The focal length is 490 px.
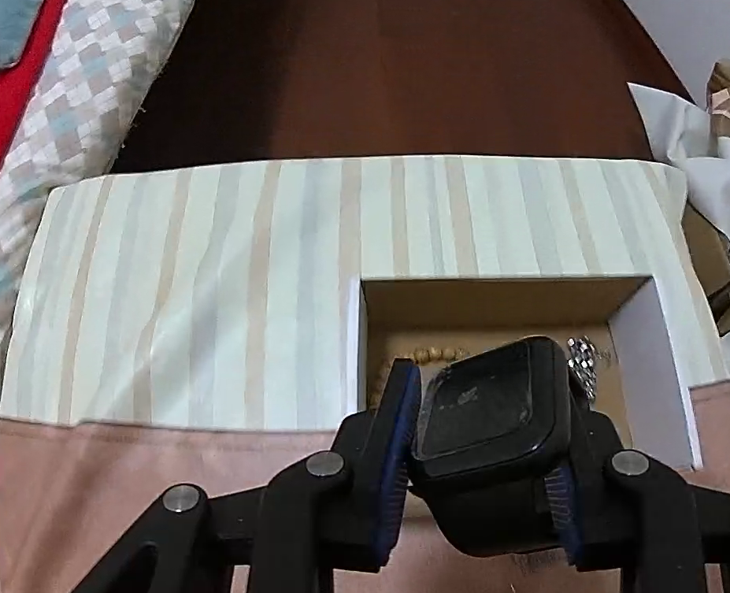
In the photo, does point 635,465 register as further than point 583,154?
No

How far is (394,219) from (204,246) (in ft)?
0.480

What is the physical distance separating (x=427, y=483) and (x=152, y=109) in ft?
3.940

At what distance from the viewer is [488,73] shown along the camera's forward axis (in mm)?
1060

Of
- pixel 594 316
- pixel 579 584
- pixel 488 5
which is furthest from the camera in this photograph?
pixel 488 5

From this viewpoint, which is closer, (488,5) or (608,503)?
(608,503)

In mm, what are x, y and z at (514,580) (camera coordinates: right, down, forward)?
(79, 175, 247)

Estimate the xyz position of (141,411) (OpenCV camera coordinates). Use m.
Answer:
(-0.154, 0.079, 0.298)

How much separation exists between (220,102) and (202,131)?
9.5cm

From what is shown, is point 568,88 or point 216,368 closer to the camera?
point 216,368

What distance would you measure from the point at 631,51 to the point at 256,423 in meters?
1.388

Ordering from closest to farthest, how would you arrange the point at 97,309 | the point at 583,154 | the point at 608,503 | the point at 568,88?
the point at 608,503
the point at 97,309
the point at 583,154
the point at 568,88

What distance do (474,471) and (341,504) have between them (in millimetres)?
26

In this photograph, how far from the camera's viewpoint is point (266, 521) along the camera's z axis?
0.070m

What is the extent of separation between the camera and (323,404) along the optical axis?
303 mm

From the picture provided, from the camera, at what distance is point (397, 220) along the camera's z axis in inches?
14.01

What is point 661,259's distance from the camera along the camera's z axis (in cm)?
33.0

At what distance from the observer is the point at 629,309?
0.277 meters

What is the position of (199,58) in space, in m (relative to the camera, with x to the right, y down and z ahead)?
(-0.469, -0.600, 1.121)

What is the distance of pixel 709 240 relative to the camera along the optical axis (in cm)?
61.4

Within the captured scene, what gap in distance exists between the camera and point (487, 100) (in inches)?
40.07

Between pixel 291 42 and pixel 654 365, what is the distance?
3.881 feet

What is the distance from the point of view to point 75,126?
1.360 ft
